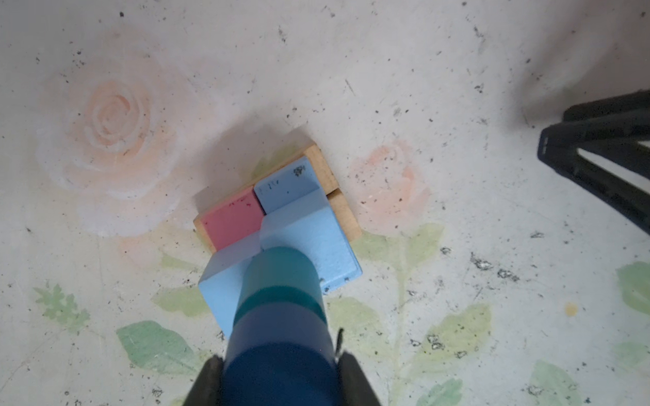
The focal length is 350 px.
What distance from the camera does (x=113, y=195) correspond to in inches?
7.09

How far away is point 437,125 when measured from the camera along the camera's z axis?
0.633 ft

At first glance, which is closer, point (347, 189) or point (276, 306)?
point (276, 306)

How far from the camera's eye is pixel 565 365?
235 mm

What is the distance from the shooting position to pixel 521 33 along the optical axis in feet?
0.614

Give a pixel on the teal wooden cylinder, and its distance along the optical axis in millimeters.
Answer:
(282, 276), 111 millimeters

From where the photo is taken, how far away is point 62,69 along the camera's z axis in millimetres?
163

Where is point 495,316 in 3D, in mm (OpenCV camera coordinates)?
(97, 61, 223)

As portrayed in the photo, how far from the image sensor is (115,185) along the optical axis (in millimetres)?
179

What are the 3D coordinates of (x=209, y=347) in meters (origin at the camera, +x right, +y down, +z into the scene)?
(-0.071, 0.081, 0.207)

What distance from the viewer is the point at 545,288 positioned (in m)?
0.222

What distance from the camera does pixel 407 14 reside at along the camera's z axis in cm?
17.8

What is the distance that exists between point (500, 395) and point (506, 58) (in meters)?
0.186

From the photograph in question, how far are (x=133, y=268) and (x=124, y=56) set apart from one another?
11.0cm

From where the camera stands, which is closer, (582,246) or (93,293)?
(93,293)

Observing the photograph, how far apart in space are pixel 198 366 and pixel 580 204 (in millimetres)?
235

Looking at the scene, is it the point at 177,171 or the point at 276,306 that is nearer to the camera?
the point at 276,306

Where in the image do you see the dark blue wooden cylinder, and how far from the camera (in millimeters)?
[279, 396], 85 millimeters

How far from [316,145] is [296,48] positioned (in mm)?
49
